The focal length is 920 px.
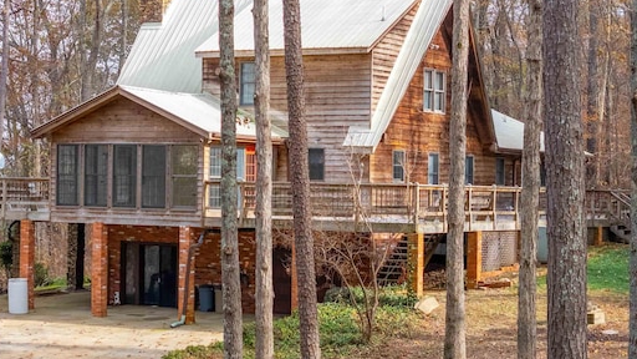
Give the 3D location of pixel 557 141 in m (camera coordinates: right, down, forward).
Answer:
(2.39, -0.38, 9.23)

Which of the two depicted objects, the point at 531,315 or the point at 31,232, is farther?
the point at 31,232

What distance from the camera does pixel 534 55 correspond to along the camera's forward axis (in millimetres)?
13658

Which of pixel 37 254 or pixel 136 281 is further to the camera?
pixel 37 254

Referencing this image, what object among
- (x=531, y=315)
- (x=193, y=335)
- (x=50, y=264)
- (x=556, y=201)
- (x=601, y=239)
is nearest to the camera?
(x=556, y=201)

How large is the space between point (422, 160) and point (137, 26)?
74.6 ft

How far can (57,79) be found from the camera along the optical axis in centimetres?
4057

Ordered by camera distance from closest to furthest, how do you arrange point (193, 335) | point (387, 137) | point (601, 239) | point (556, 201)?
point (556, 201), point (193, 335), point (387, 137), point (601, 239)

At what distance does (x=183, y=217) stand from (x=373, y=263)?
21.0 ft

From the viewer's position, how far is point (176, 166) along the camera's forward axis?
2360 centimetres

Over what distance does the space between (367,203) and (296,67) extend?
8.17 metres

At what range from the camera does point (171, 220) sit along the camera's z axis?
23566 mm

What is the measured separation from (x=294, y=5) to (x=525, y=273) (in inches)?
214

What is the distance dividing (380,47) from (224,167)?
41.3ft

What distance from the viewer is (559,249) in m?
9.21

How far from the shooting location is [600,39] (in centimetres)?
4208

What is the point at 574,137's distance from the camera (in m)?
9.20

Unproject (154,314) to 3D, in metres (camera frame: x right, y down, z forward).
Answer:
(-4.42, 3.64, 24.82)

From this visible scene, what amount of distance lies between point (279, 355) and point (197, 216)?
6258 mm

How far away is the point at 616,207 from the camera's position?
31.5m

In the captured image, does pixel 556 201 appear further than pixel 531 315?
No

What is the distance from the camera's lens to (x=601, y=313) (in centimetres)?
1972

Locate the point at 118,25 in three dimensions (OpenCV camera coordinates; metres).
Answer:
(-9.66, -7.44, 44.33)
